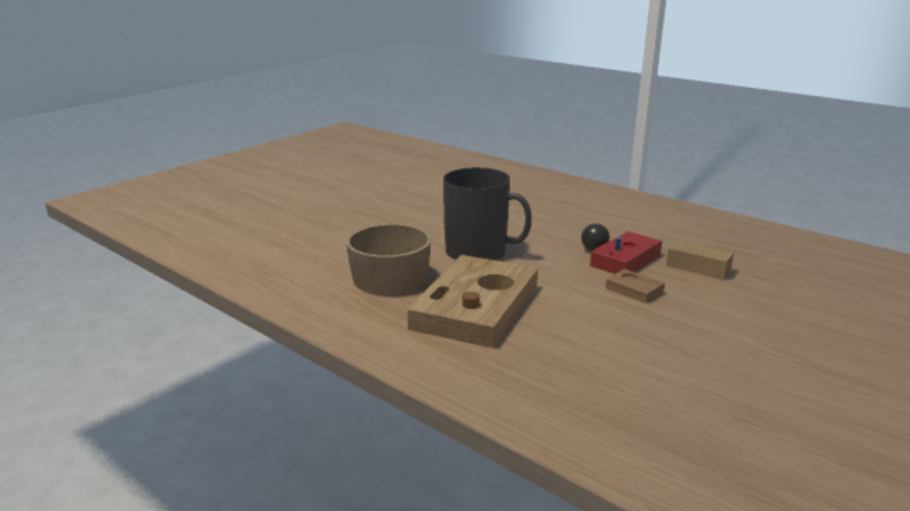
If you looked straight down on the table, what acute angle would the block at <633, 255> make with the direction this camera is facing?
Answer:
~41°
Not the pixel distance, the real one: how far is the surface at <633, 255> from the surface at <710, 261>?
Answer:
~10.3 cm
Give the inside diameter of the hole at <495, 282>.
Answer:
~4.9 cm
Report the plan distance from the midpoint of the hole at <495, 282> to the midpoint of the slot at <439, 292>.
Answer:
~7.9 cm
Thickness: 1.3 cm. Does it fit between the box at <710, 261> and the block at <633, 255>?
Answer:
yep
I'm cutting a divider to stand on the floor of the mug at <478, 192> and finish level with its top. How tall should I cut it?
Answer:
~11.4 cm
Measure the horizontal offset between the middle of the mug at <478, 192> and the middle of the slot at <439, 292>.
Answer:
~20.7 cm
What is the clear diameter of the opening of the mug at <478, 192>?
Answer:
~9.5 cm
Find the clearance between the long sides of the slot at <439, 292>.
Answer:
~1.6 cm
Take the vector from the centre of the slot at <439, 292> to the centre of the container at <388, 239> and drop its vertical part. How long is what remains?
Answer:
~12.7 cm
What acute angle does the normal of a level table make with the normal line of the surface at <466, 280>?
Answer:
~0°
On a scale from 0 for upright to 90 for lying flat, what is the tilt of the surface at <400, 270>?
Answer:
~5°
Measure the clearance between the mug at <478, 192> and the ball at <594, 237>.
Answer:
~8.9 cm
